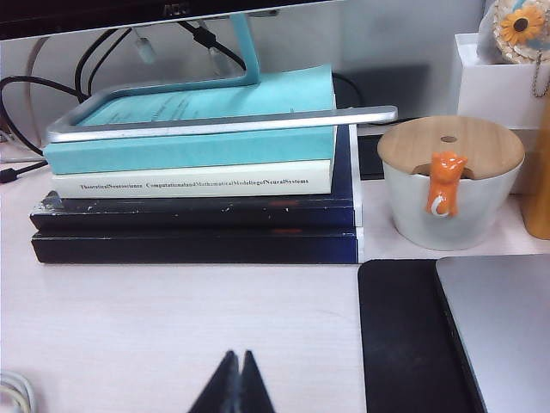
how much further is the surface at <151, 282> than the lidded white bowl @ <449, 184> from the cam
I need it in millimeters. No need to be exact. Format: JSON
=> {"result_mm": 68}
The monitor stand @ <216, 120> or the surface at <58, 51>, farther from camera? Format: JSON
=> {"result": "surface at <58, 51>"}
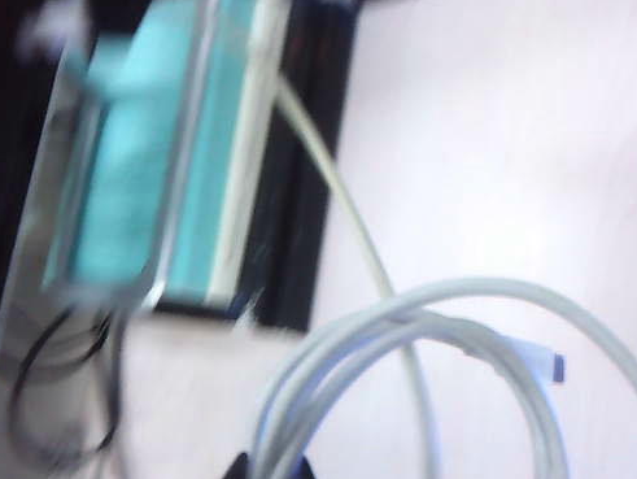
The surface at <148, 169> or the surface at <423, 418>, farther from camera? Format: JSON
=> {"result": "surface at <148, 169>"}
